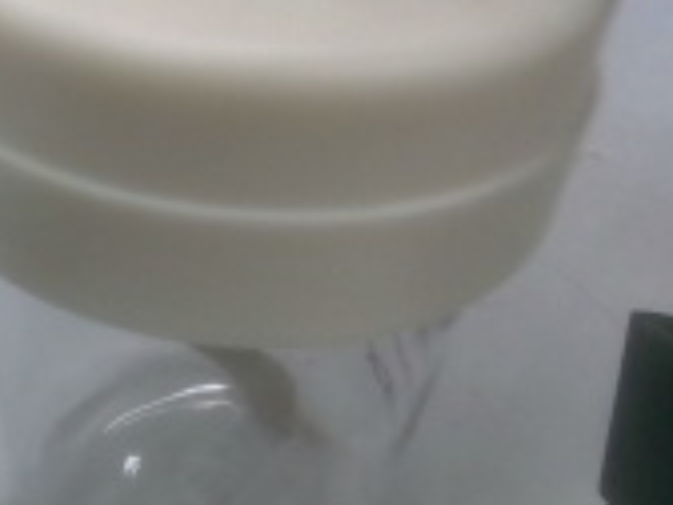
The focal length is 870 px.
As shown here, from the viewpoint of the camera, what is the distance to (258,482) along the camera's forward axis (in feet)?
0.577

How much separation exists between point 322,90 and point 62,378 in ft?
0.435

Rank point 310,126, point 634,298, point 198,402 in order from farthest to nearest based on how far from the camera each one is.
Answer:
point 634,298, point 198,402, point 310,126

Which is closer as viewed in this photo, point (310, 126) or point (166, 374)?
point (310, 126)

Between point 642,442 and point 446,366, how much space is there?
0.397 ft

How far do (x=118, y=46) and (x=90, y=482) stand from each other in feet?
0.390

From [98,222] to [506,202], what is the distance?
0.134 feet

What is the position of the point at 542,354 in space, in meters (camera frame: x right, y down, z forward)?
(0.047, 0.025, 0.220)

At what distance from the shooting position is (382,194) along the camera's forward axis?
0.082m

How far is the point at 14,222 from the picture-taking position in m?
0.082

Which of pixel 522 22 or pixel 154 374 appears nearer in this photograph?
pixel 522 22

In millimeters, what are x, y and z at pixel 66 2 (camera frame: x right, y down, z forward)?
(-24, -22, 75)

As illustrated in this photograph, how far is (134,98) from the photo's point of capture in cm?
7.3

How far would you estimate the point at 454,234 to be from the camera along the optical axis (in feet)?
0.292

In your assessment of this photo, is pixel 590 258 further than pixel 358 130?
Yes

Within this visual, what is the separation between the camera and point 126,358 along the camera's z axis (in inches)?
7.64

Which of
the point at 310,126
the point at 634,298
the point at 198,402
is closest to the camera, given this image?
the point at 310,126

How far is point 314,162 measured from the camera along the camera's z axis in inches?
3.05

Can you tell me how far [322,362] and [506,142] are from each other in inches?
4.85

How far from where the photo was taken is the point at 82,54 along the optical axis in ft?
0.238

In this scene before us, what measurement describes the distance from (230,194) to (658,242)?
208 mm

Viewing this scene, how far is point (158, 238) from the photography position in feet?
0.259

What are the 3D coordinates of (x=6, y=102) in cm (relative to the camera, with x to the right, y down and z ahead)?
(-3.0, -1.4, 7.6)
